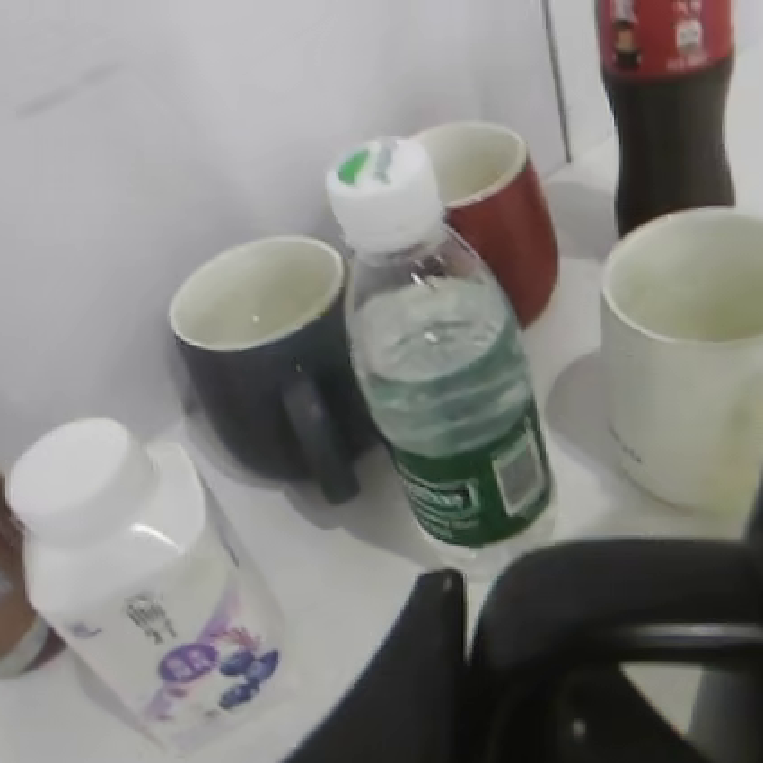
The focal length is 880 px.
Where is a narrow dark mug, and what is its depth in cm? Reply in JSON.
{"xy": [263, 350], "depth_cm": 35.3}
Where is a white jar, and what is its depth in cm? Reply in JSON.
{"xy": [137, 575], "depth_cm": 27.0}
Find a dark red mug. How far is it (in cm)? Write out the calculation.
Position in the image: (496, 205)
Endpoints: (462, 122), (540, 314)
Span in the image = sqrt((540 - 462)**2 + (314 - 122)**2) = 207 px
Physical span ~ 10.4 cm
Distance = focal length * physical span / span in the image = 880 * 10.4 / 207 = 44.2 cm
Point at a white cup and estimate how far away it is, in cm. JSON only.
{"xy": [706, 350], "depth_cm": 30.2}
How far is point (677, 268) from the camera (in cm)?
36.4
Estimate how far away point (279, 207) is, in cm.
45.4
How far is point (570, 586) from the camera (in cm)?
8.6
